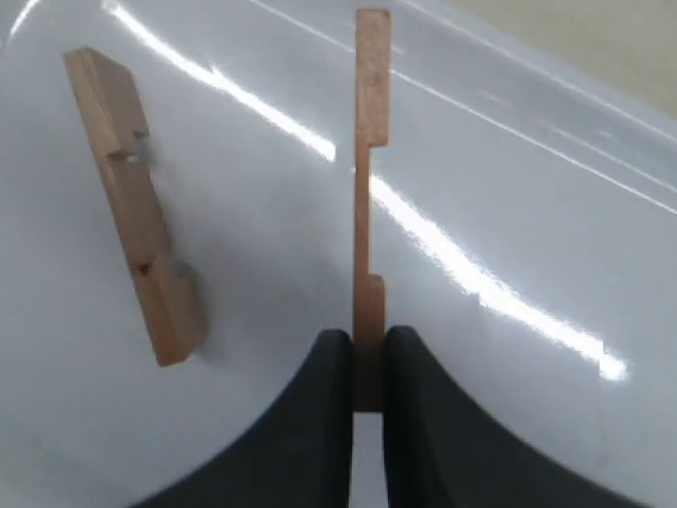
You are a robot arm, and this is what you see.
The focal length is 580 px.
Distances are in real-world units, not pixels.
- How far would I have to move to get from point x=619, y=281 to point x=17, y=180 in a straight line? Tell me briefly.
- approx 16.9 cm
- How far would I have to move to get from point x=68, y=184 to point x=223, y=340 in a straight line? Tell me briefly.
- approx 5.9 cm
- How far would I have to move to get from point x=113, y=180 to point x=217, y=390 in a straight line? Tell me briefly.
- approx 6.5 cm
